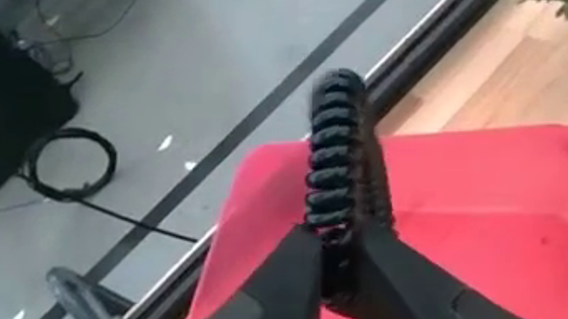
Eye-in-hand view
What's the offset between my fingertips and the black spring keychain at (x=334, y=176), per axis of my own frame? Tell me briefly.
Head 2 millimetres to the left, 17 millimetres up and 3 millimetres back.
